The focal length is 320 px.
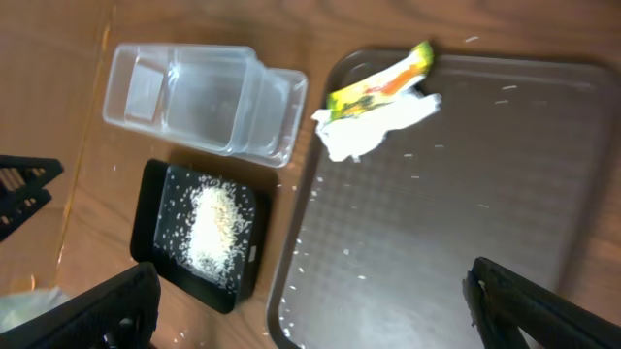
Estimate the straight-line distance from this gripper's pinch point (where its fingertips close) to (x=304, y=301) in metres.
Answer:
0.35

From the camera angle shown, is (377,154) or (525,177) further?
(377,154)

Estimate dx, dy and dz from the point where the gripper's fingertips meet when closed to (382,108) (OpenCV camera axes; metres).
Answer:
(0.085, -0.108, 0.260)

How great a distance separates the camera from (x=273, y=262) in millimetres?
452

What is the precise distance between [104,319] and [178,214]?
526mm

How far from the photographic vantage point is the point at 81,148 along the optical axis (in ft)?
2.57

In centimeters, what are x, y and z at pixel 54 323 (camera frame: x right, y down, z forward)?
(-4.9, 2.9, 6.0)

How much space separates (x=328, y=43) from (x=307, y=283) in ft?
1.08

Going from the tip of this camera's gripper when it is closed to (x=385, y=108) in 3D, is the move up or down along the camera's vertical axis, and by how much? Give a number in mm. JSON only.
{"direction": "up", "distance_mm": 108}

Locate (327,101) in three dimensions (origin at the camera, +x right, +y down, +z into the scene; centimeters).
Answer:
(2.6, -9.4, 41.1)

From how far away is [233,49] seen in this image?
387 millimetres

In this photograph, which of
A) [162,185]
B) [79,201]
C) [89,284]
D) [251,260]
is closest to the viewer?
[251,260]

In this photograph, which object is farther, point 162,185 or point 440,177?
point 162,185

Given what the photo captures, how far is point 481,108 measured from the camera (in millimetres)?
330

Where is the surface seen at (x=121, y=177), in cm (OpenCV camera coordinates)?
(-39.9, 1.0, 67.3)

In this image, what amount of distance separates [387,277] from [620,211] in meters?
0.22

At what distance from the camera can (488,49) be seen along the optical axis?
0.33 meters

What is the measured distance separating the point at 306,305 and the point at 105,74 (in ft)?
2.39

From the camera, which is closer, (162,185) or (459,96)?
(459,96)

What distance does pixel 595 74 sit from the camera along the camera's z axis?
0.934ft

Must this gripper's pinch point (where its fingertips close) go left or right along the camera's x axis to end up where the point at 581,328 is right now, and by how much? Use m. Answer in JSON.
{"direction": "right", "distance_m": 0.051}

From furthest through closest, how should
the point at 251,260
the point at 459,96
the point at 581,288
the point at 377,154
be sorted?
the point at 251,260, the point at 377,154, the point at 459,96, the point at 581,288

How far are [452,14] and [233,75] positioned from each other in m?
0.33

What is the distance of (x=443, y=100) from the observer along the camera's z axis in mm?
350

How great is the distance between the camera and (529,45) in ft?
1.03

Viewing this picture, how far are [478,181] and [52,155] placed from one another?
892 millimetres

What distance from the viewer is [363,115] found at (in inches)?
14.42
